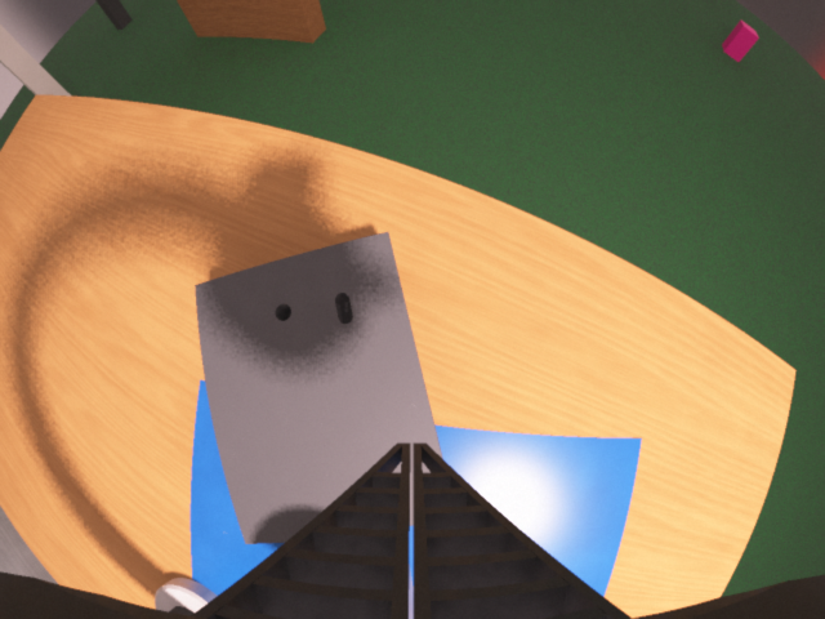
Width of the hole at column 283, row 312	1.1 cm
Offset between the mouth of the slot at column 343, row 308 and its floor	1.5 cm
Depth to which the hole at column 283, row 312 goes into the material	2.0 cm
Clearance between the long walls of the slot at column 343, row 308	0.9 cm
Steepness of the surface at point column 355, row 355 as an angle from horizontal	0°
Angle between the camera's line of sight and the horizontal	79°
